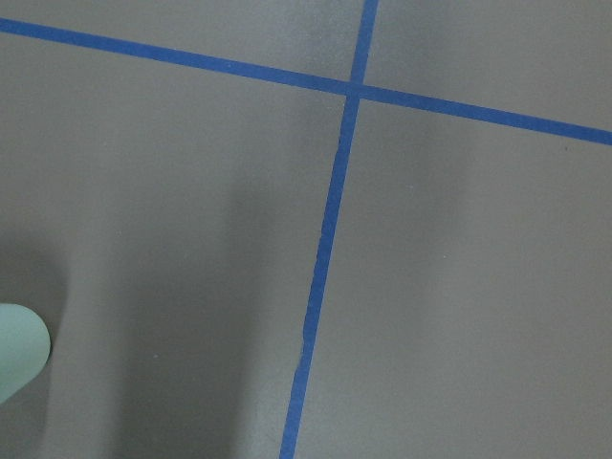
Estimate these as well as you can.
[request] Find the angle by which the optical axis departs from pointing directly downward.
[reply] 2 deg
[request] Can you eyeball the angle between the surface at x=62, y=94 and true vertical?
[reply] 90 deg
